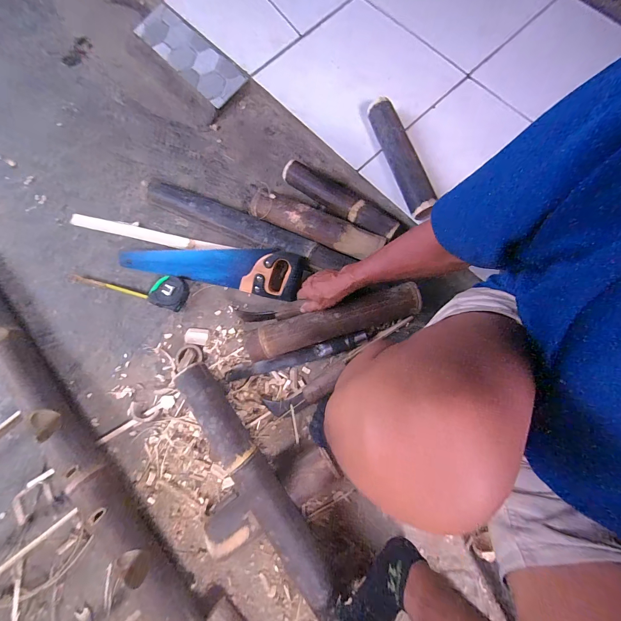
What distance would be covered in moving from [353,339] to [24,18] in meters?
1.35

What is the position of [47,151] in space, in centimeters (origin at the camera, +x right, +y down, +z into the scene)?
(-72.1, -43.6, 81.7)

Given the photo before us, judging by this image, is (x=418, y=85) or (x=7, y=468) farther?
(x=418, y=85)

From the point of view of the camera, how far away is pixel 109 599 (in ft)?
1.94

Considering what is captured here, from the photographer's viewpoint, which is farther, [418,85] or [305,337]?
[418,85]

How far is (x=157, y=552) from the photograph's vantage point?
57.8 cm

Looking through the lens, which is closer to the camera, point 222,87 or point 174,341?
point 174,341

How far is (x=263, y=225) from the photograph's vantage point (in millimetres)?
693

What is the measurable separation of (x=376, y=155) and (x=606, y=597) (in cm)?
77.5

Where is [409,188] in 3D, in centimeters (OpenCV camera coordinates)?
(21.8, -26.8, 65.6)

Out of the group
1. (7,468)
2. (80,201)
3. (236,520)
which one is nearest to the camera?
(236,520)

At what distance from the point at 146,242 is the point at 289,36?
694 mm

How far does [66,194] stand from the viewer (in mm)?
788

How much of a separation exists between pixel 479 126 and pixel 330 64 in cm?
42.1

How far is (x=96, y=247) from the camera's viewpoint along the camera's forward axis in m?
0.77

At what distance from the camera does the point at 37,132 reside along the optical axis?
2.709 feet

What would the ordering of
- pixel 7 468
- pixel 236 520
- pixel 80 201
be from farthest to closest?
pixel 80 201
pixel 7 468
pixel 236 520

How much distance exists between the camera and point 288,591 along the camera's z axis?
1.928 ft

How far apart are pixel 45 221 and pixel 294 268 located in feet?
2.24

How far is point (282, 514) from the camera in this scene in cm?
54.2

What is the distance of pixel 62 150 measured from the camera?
0.81 metres

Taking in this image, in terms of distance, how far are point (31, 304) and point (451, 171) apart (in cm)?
113.8

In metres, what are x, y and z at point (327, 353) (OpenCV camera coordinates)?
(0.037, 0.096, 0.667)
